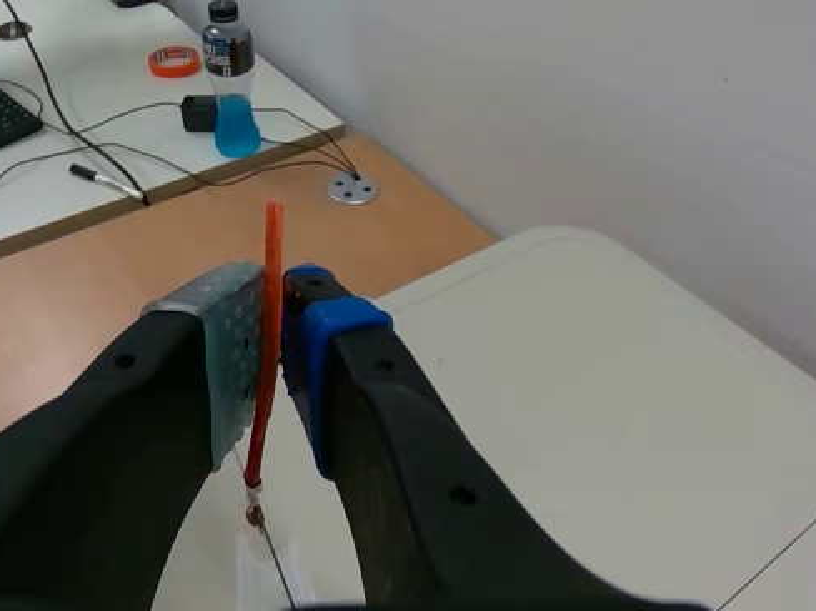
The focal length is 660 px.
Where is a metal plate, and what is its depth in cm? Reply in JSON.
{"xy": [348, 190], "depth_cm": 93.4}
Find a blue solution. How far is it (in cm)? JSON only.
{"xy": [237, 135], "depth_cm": 96.8}
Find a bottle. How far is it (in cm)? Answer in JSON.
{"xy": [225, 37], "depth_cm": 85.7}
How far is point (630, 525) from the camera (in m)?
0.36
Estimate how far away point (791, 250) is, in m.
0.55
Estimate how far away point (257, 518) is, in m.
0.36
